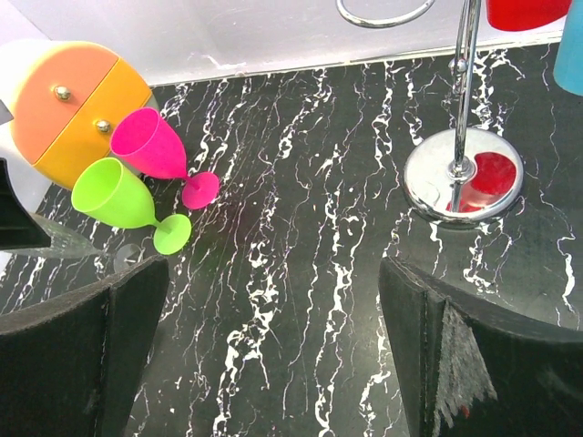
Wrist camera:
From the camera's view, to which side is the green goblet displaced from the gripper, right or left?
left
If a laser dot intended for the green goblet fell on the blue cup, would the dot be off to the left or right of where it should be?
right
To push the blue cup toward the gripper, which side of it should your hand go on, right or left, as seen from the camera?
right
If the blue cup and the green goblet were towed in a line straight toward the camera, would the green goblet be in front?
no
